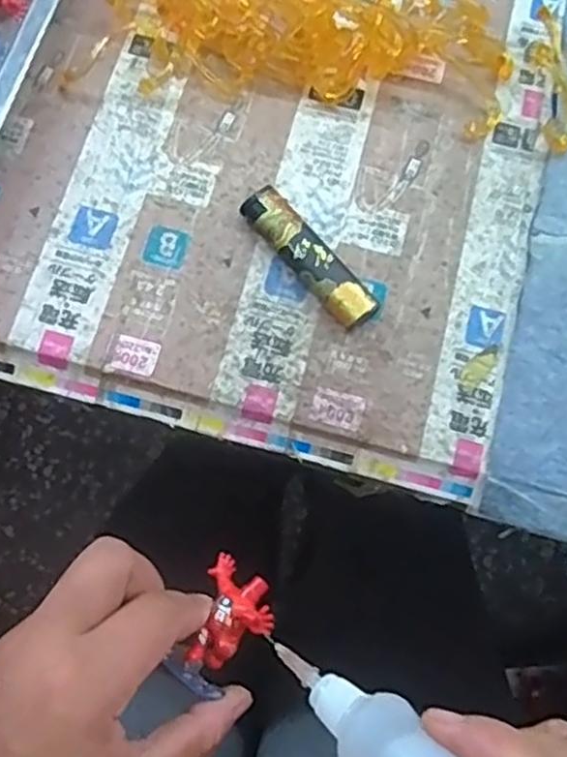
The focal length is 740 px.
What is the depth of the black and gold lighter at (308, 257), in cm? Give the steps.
Edges: (251, 195), (366, 320)
Actual size ≈ 7.8 cm
Apparent size = sqrt((366 - 251)^2 + (320 - 195)^2) = 170 px
Distance = focal length * actual size / apparent size = 740 * 7.8 / 170 = 34.0 cm
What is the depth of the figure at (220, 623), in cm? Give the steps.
Edges: (261, 577), (190, 691)
Actual size ≈ 5.5 cm
Apparent size = sqrt((261 - 190)^2 + (691 - 577)^2) = 134 px
Distance = focal length * actual size / apparent size = 740 * 5.5 / 134 = 30.4 cm
